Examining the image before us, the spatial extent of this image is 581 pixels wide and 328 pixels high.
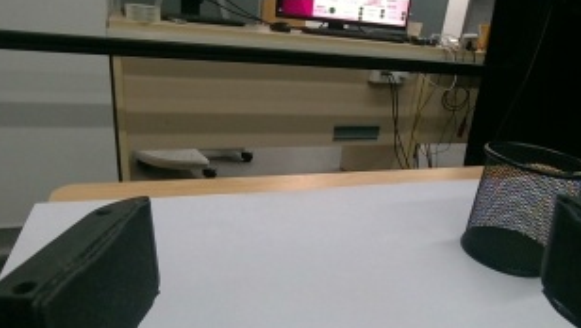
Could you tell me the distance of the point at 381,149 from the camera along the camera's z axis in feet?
6.25

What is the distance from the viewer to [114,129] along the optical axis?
1.35m

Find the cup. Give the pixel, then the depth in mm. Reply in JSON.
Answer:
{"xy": [523, 206], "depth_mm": 327}

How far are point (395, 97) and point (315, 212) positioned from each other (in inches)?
53.57

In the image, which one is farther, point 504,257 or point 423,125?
point 423,125

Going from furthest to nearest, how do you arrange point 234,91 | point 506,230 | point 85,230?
point 234,91
point 506,230
point 85,230

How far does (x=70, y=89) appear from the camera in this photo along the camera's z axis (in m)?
1.28

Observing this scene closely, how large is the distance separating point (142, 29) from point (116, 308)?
1.33m

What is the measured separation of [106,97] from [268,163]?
1.15m

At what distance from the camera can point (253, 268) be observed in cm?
32.4

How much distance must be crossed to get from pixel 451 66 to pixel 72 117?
122.5 cm

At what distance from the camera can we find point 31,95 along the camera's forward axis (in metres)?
1.25

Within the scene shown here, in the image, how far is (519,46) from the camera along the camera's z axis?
1407 mm

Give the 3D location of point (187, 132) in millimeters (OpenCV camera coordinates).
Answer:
(-367, -110, 1489)

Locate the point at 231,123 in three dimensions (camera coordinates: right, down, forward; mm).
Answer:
(-217, -147, 1525)

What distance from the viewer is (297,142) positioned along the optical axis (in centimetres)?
164.6

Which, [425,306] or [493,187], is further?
[493,187]

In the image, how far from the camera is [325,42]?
1.52 m
